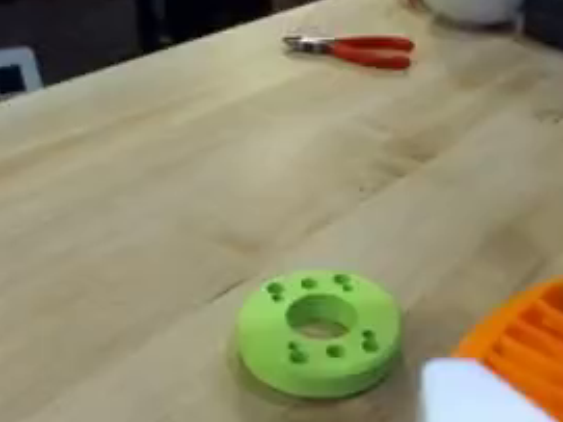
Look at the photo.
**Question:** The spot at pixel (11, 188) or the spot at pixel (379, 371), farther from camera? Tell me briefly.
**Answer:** The spot at pixel (11, 188) is further.

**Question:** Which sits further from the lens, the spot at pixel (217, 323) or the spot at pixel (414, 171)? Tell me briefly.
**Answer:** The spot at pixel (414, 171) is the more distant one.

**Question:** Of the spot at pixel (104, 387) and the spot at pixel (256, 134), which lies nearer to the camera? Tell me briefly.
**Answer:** The spot at pixel (104, 387), I think.

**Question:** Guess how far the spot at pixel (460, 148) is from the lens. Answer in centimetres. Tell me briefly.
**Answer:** It's 61.7 centimetres away.

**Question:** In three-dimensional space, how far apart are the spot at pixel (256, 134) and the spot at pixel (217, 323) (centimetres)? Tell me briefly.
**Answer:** My estimate is 23.8 centimetres.

